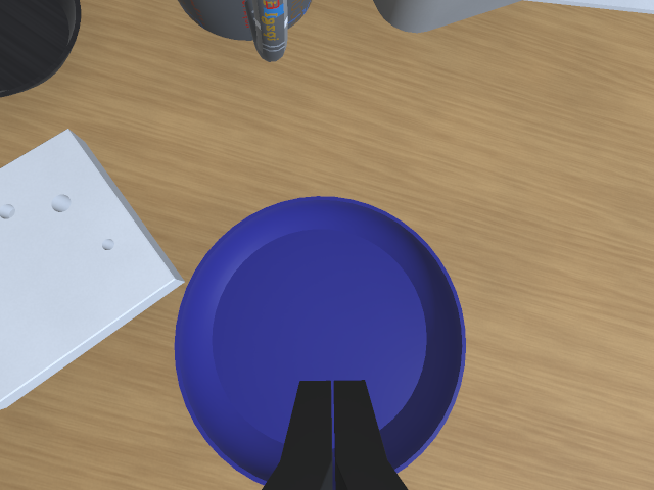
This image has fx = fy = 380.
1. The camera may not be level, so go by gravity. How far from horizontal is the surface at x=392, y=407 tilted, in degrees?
~0 deg.
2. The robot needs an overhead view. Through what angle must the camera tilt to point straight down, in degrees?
~11 deg.
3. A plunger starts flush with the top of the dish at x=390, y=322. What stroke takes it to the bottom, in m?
~0.015 meters.
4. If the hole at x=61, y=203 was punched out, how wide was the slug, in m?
~0.007 meters.
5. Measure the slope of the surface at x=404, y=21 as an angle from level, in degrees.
~90 deg.
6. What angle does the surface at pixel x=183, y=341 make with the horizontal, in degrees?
~78 deg.
